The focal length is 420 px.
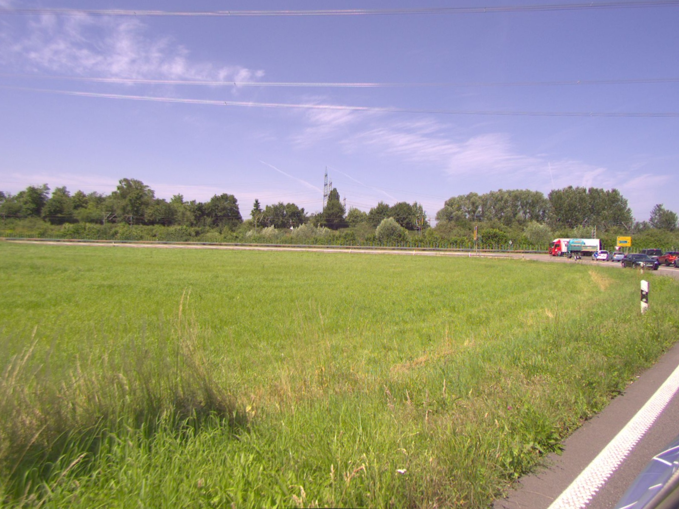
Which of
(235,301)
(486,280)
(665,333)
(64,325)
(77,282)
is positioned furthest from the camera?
(486,280)

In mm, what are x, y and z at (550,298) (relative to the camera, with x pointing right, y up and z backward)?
(10586, -2124, -21458)

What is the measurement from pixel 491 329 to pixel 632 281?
1534 cm

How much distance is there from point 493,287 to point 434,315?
36.5 ft

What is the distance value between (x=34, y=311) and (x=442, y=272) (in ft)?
93.6

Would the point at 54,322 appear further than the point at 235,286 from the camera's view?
No

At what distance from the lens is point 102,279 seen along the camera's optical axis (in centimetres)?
2253

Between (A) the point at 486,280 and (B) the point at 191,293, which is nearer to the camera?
(B) the point at 191,293

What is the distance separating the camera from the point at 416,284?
1000 inches

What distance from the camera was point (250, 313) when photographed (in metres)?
14.3

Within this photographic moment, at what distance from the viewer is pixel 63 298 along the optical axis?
50.5ft

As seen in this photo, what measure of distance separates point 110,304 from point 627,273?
31715 millimetres

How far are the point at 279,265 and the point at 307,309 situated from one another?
23.1 m

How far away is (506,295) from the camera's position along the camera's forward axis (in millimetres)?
22358

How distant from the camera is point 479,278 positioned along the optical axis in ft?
101

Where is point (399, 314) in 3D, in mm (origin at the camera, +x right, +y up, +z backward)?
(2152, -2059, -15198)

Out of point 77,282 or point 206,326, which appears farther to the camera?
point 77,282

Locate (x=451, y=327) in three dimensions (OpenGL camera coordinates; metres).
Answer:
(3.46, -2.17, -13.09)

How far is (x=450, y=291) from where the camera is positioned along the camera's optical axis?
22.2 metres

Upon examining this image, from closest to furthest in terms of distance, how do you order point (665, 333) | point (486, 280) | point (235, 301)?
point (665, 333) < point (235, 301) < point (486, 280)

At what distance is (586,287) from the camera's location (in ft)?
84.7

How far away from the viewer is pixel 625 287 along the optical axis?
817 inches

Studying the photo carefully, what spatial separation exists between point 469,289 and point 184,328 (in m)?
15.8
